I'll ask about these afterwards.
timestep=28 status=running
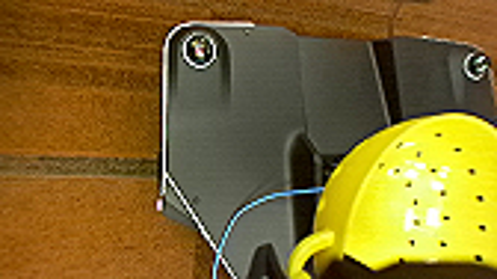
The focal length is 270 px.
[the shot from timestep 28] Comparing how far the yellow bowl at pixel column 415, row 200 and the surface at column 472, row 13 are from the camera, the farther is the surface at column 472, row 13.
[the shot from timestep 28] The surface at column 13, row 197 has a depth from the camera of 62.1 centimetres.
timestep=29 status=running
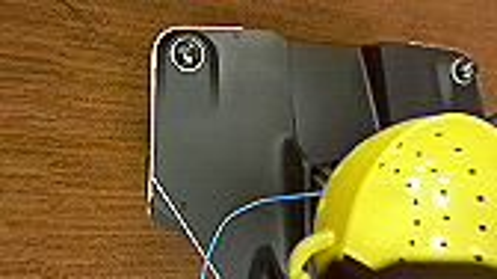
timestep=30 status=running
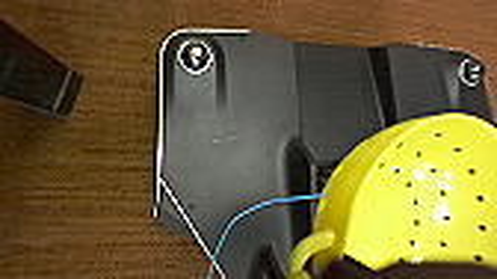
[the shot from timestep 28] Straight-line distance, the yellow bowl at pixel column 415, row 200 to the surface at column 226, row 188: 30.7 centimetres.
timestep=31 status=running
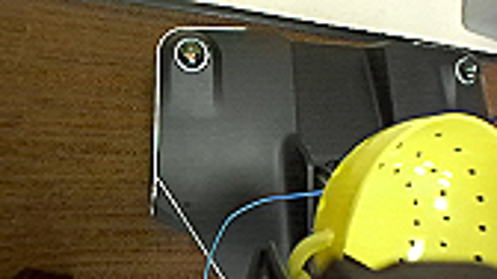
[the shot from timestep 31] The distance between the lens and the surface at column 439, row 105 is 52.7 centimetres.
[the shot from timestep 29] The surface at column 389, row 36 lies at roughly 65.2 centimetres from the camera.
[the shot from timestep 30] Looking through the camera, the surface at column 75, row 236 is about 58.1 centimetres away.
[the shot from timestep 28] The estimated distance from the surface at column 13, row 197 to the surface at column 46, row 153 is 12.1 centimetres.
